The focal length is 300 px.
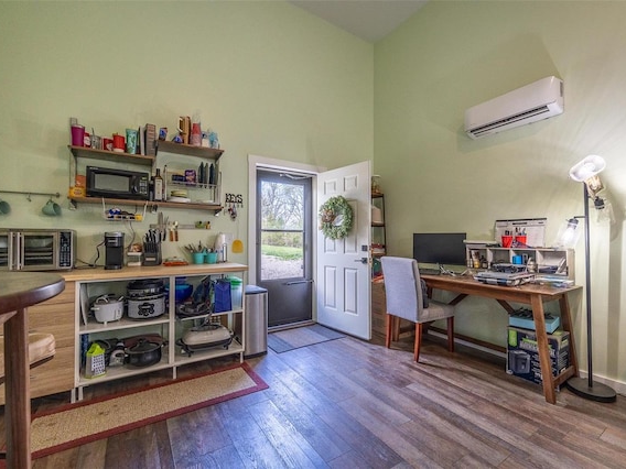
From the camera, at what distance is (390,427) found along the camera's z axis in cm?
184

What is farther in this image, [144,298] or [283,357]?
[283,357]

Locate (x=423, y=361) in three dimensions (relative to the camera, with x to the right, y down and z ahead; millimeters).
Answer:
(1029, 1178, 2786)

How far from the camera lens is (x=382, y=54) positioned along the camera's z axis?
424 centimetres

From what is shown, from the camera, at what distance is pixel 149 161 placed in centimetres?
279

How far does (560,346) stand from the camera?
2288 millimetres

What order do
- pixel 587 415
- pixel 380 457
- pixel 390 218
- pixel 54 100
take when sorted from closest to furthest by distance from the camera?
pixel 380 457, pixel 587 415, pixel 54 100, pixel 390 218

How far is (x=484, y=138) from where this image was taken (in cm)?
302

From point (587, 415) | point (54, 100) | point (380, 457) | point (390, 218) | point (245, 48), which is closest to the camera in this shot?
point (380, 457)

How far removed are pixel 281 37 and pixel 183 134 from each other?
1863 millimetres

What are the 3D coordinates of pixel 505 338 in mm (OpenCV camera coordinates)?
(1836, 992, 2847)

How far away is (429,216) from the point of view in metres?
3.51

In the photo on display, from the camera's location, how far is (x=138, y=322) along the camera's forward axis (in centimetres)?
239

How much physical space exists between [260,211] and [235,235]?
20.7 inches

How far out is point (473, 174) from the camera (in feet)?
10.2

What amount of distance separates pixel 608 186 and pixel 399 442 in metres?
2.42

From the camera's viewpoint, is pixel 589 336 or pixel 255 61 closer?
pixel 589 336

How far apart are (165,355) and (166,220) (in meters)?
1.21

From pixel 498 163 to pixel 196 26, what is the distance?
334cm

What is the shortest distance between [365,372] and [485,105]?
2725mm

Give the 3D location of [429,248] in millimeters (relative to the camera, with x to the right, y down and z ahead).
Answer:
(1301, 153, 3355)

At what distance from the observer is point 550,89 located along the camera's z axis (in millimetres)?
2408

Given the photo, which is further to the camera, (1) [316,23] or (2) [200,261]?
(1) [316,23]
